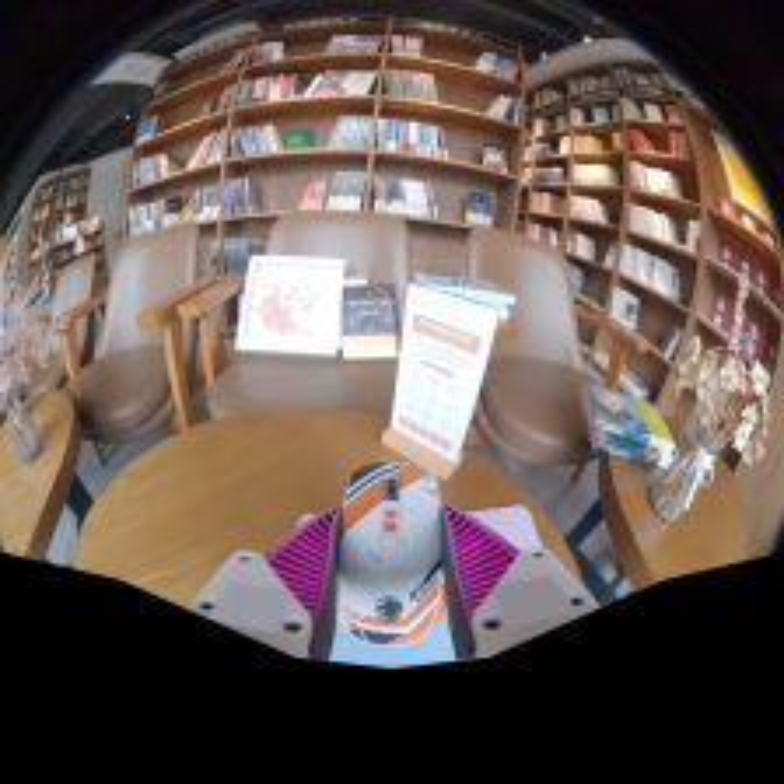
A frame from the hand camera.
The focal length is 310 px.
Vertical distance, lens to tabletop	28.0 cm
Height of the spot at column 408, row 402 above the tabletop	6.6 cm
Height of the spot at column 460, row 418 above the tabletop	8.1 cm
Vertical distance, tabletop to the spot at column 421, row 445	1.6 cm
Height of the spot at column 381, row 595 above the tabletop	13.4 cm
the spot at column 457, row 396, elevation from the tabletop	10.5 cm
